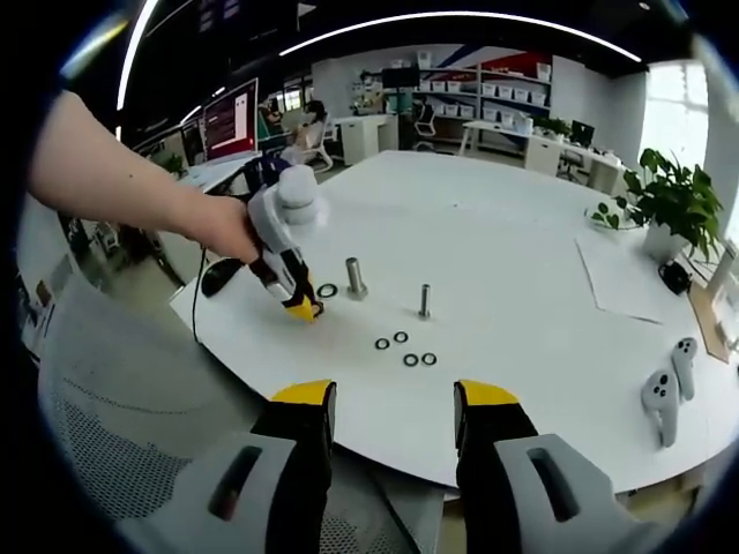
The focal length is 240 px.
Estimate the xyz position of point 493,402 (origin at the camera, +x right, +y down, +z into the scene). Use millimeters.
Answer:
(44, 51, 83)

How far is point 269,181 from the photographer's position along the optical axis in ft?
0.73

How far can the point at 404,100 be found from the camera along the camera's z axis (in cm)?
339.1

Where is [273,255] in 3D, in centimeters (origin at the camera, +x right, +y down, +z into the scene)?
(-12.2, -2.4, 24.5)

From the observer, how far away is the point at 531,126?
7.386 feet

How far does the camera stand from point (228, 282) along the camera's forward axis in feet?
1.45

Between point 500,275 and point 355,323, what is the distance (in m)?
0.26

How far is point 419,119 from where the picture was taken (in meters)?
4.08

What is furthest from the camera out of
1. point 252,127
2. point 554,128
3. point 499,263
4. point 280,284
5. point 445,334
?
point 554,128

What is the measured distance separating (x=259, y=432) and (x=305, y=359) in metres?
0.26

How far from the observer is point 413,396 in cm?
26.0

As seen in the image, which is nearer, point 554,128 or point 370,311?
point 370,311

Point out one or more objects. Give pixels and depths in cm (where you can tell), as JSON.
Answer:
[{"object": "potted plant", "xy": [674, 202]}, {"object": "paper sheet", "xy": [618, 277]}, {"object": "thick stud", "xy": [356, 277], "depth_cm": 36.3}, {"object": "flat washer", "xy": [328, 290], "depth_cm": 40.3}]

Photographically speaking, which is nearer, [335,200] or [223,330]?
[223,330]

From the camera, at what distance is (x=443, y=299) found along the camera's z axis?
371mm

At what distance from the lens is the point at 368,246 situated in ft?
1.62

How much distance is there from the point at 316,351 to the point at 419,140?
4976 mm

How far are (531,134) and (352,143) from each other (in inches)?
103.59
